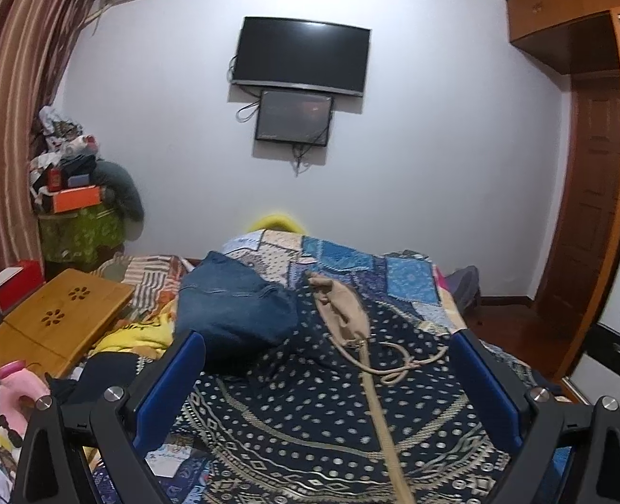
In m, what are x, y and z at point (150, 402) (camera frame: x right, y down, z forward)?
(-0.049, 0.045, 0.070)

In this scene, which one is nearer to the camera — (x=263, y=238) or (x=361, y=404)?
(x=361, y=404)

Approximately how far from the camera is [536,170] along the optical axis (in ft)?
5.531

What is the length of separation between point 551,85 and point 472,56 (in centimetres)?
87.4

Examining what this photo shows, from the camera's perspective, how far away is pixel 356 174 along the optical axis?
1.646 meters

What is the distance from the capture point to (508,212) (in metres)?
1.779

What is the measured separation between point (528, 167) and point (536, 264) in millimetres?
851

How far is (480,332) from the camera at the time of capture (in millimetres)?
1633

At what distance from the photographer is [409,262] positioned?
1014 millimetres

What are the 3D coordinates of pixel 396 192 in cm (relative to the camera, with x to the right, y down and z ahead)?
(52.4, -36.0, 169.4)

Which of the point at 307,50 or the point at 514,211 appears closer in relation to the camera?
the point at 307,50

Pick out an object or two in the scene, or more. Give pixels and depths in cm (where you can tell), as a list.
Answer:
- navy patterned hoodie [325,427]: 35.3 cm
- wooden lap table [55,317]

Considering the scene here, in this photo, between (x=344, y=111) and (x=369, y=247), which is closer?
(x=344, y=111)

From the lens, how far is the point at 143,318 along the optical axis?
81.3cm

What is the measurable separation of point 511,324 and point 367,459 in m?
2.046

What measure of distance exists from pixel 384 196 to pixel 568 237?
1541 millimetres

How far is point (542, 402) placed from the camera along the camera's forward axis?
55 mm

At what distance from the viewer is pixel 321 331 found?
54.0 cm
